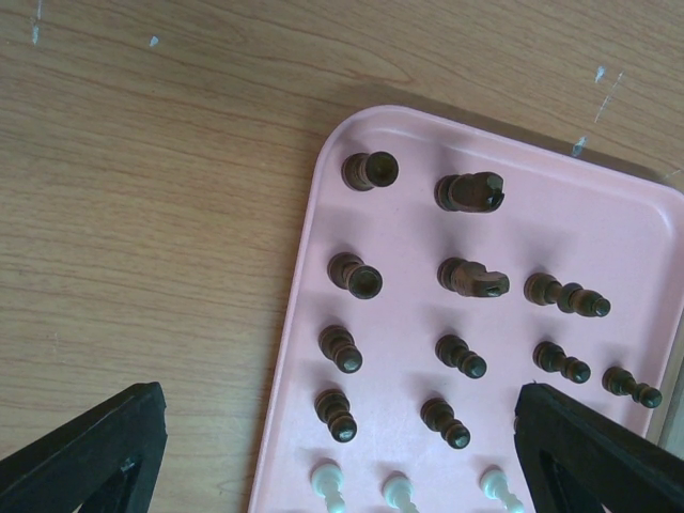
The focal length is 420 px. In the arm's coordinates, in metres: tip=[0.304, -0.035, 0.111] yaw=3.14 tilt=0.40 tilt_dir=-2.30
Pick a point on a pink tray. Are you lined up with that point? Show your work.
Pink tray: pixel (592, 224)
Where the gripper would land: (286, 313)
Error right in the image ~ 0.167 m
Error up in the image ~ 0.033 m
Image right, in the arm's axes = (cos(yaw), sin(yaw)) = (cos(3.14), sin(3.14)) = (-1.000, 0.002)
Image up, in the arm's axes = (-sin(yaw), cos(yaw)) = (-0.002, -1.000)
Move = error right * image right + error up * image up = 0.167 * (-1.000, 0.002) + 0.033 * (-0.002, -1.000) = (-0.167, -0.033) m
New position = tip + move = (0.304, -0.035) + (-0.167, -0.033) = (0.137, -0.068) m
Distance to move = sqrt((-0.167)**2 + (-0.033)**2) = 0.170 m
Lined up (within 0.02 m)? 0.170 >= 0.02, so no
